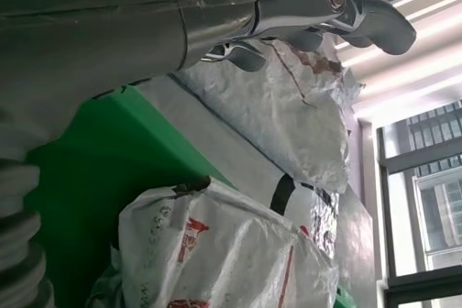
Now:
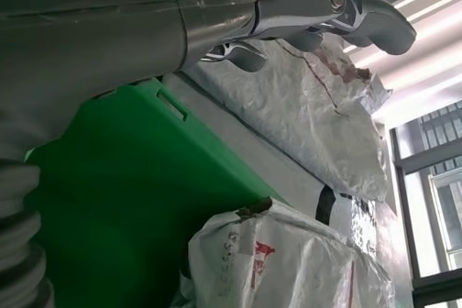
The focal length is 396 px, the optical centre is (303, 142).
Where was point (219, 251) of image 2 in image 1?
[148, 224]
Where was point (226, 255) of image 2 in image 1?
[155, 228]
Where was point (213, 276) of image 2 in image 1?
[140, 248]
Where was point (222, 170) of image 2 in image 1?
[160, 145]
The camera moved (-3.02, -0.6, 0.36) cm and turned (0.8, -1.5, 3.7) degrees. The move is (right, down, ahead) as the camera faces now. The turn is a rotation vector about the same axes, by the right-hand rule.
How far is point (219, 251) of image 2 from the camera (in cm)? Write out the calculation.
Same point in image 1: (148, 224)
Lens distortion: small
Corrected for the turn = (148, 224) rotated by (-0.8, 1.5, -3.7) degrees = (165, 238)
Shift in x = 165 - 219 = -54 px
Pixels from centre = 165 - 303 = -138 px
Depth = (focal length × move right - pixels from centre × move ahead) / shift = (396 × (-3.02) - (-138) × 0.36) / (-54) = (-1195.92 - (-49.68)) / (-54) = -1146.24 / (-54) = 21.2 cm
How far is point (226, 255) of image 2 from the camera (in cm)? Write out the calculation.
Same point in image 1: (155, 228)
Lens distortion: small
Corrected for the turn = (155, 228) rotated by (-0.8, 1.5, -3.7) degrees = (172, 242)
Shift in x = 172 - 226 = -54 px
Pixels from centre = 172 - 303 = -131 px
Depth = (focal length × move right - pixels from centre × move ahead) / shift = (396 × (-3.02) - (-131) × 0.36) / (-54) = (-1195.92 - (-47.16)) / (-54) = -1148.76 / (-54) = 21.3 cm
